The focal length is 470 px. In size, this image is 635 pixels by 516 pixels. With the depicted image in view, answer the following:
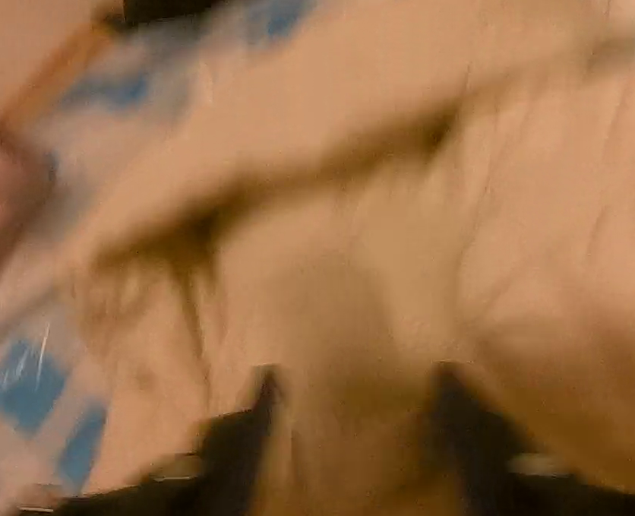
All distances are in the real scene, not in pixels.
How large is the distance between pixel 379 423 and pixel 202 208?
0.394ft

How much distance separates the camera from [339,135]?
18.0 centimetres

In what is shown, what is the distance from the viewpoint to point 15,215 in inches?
10.21

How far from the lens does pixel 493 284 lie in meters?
0.143

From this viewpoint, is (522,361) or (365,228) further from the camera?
(365,228)

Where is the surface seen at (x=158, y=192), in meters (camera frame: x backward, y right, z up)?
(-0.183, -0.065, 0.027)

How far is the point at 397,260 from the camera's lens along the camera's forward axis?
0.170 meters

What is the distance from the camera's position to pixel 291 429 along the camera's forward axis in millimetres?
144

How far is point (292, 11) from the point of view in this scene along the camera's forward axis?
35.2 cm

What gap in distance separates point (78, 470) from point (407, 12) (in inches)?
12.20

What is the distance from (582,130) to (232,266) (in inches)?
6.14

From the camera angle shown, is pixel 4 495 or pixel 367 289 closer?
pixel 367 289

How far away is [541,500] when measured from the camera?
6.7 centimetres

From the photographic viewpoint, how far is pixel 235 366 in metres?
0.180

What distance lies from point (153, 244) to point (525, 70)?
18.7cm

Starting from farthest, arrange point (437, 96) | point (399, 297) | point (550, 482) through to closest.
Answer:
point (437, 96) → point (399, 297) → point (550, 482)

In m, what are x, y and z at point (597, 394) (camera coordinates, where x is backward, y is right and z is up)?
(-0.104, 0.073, -0.036)

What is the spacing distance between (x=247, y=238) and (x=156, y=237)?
4.1 cm

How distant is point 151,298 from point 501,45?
198 millimetres

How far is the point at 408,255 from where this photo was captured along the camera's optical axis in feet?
0.554

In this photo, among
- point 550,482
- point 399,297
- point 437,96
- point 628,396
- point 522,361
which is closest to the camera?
point 550,482

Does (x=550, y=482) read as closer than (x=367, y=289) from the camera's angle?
Yes

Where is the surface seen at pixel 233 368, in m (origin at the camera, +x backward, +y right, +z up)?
(-0.180, -0.033, -0.043)
